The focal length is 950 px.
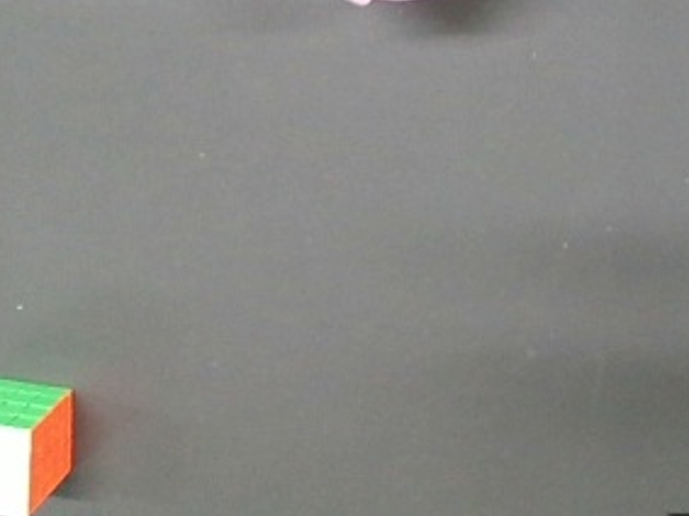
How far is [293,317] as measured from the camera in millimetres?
593

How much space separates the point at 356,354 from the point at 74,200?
0.642 ft

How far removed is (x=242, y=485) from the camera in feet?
2.074

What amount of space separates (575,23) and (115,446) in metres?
0.396

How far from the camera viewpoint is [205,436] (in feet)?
2.054

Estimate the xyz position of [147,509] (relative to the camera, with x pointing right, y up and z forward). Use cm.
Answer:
(-12.8, -16.6, 64.9)

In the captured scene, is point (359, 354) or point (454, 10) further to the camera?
point (359, 354)

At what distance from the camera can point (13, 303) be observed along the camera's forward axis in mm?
621

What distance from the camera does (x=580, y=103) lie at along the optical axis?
52.7 cm

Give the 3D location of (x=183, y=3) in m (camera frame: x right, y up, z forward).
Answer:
(-0.091, 0.146, 0.549)

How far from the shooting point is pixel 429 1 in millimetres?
525

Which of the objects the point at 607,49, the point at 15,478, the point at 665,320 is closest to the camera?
the point at 607,49

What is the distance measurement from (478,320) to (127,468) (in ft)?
0.830

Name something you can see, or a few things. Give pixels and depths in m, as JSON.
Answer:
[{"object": "colour cube", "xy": [1, 446], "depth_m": 0.586}]

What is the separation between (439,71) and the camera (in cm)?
53.5

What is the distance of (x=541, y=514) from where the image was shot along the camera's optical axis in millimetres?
604

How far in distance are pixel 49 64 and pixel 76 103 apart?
27 mm
